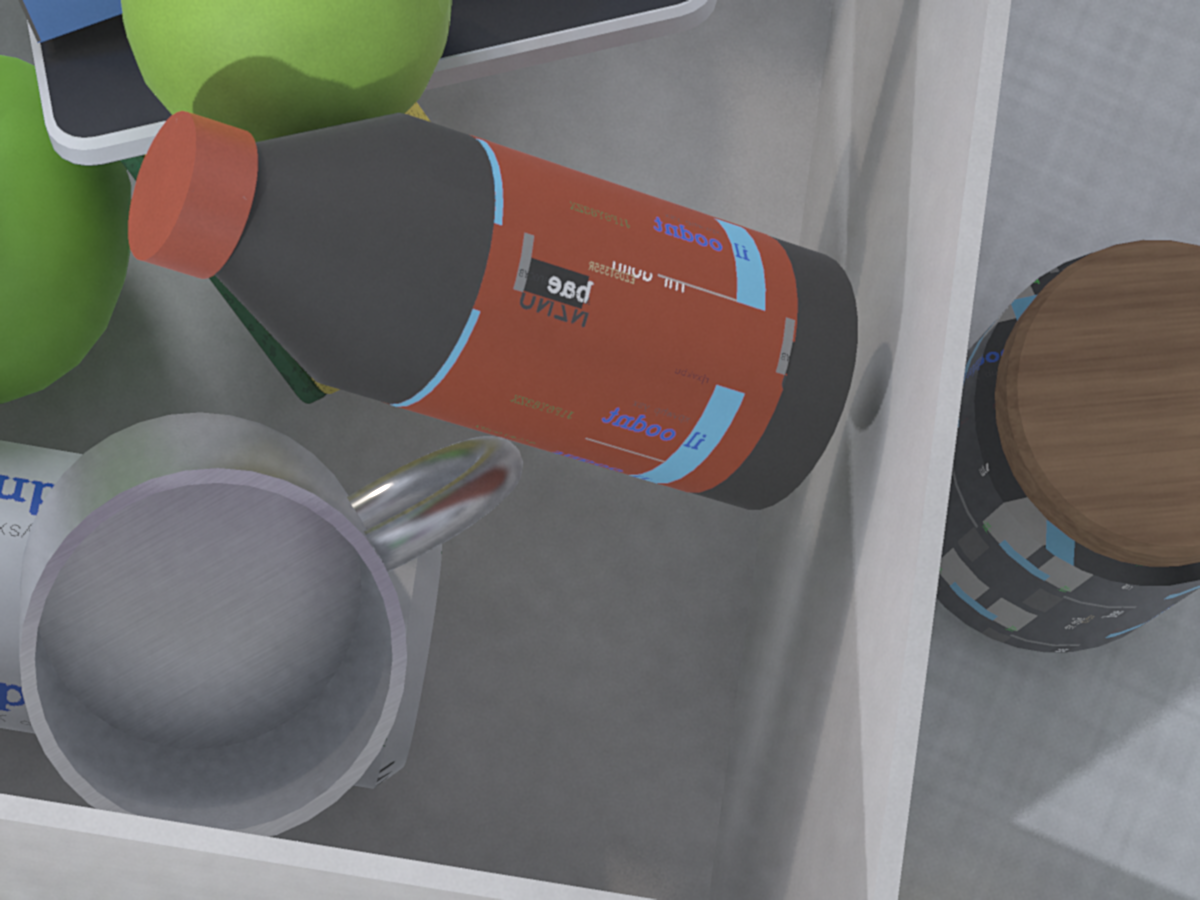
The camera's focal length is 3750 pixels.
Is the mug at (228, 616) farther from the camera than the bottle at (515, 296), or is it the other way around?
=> mug
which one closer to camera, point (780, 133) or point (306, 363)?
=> point (306, 363)
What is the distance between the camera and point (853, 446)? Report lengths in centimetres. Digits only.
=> 80.7
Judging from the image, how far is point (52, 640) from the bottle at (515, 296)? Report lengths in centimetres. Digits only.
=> 16.5
